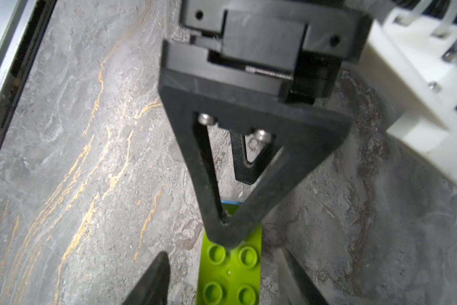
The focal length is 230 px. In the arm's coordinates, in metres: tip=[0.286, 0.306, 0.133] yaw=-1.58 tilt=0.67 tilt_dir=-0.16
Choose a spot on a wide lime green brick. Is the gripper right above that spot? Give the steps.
Wide lime green brick: pixel (227, 295)
Going straight down, the gripper lands at: (222, 251)
Gap right in the picture ≈ 0.003 m
Gap up in the picture ≈ -0.019 m
Picture right, in the arm's axes = (cos(yaw), sin(yaw)) = (cos(-1.58), sin(-1.58)) = (-0.009, -1.000)
Picture up, in the arm's axes = (-sin(yaw), cos(yaw)) = (1.000, -0.009)
Move = gap right × picture right + gap up × picture up = 0.003 × (-0.009, -1.000) + (-0.019) × (1.000, -0.009) = (-0.019, -0.003) m
Target = tip + move = (0.286, 0.306) + (-0.019, -0.003) = (0.267, 0.303) m
Distance to move = √((-0.019)² + (-0.003)²) = 0.019 m
Lined up (within 0.02 m)? 0.019 < 0.02, so yes
